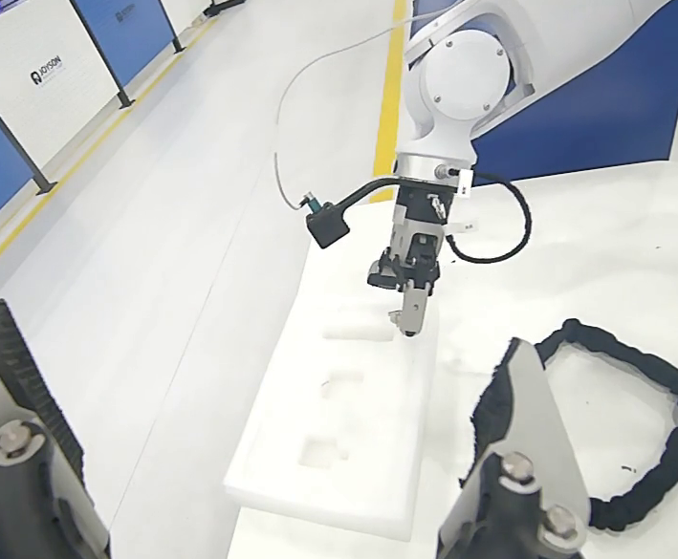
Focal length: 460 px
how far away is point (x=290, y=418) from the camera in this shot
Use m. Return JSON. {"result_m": 0.534}
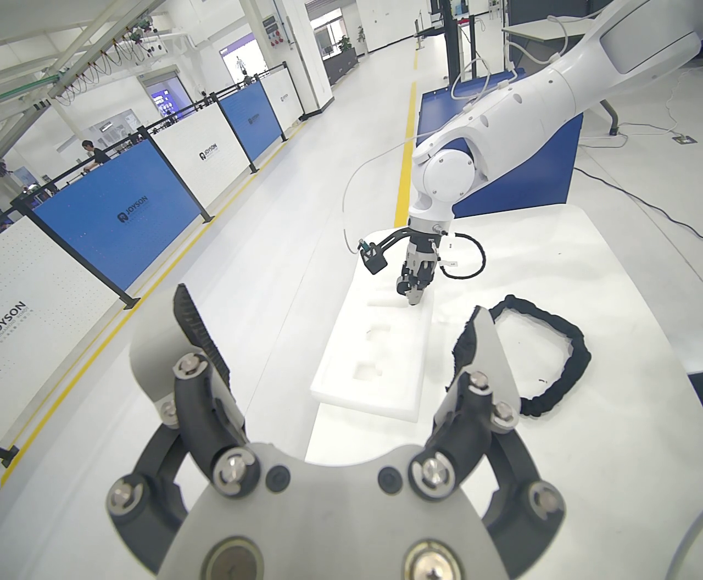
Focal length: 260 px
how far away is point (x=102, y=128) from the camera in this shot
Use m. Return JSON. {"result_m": 4.504}
